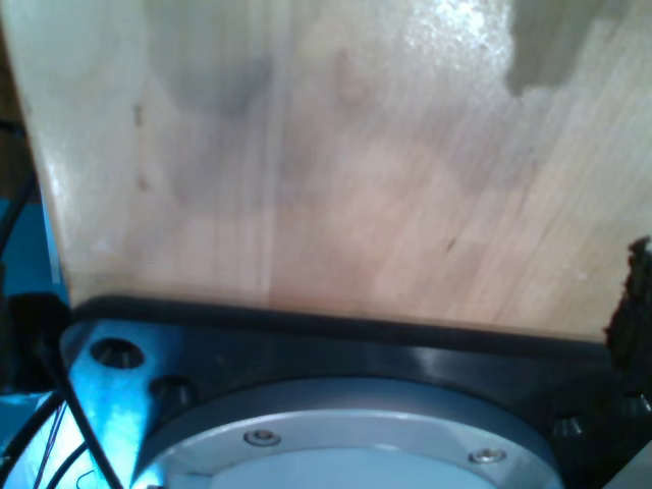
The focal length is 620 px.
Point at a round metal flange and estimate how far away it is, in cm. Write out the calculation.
Position in the image: (347, 438)
Endpoints: (158, 433), (537, 433)
Span in the image = 537 − 158 = 379 px
Physical span ≈ 9.1 cm
Distance = focal length × physical span / span in the image = 620 × 9.1 / 379 = 14.9 cm
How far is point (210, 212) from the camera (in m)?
0.115
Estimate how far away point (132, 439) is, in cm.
15.9
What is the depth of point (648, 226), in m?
0.116
